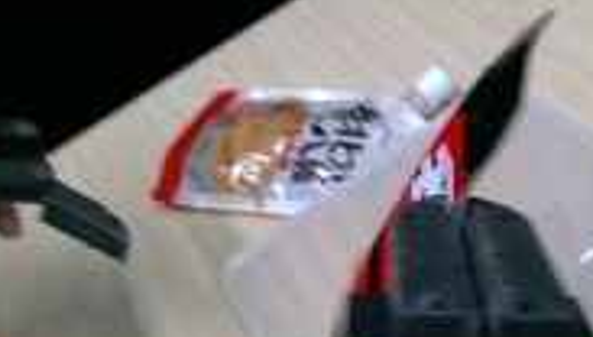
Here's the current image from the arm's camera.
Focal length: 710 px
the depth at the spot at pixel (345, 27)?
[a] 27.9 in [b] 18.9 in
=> b
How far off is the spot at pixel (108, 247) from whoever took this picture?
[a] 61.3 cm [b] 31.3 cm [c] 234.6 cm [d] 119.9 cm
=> b
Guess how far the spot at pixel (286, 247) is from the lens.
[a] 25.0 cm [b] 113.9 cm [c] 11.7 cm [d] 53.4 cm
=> a
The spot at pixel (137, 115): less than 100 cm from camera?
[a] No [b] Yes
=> b
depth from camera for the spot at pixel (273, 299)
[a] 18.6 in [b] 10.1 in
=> b
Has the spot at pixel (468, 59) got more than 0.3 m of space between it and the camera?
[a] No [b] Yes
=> b
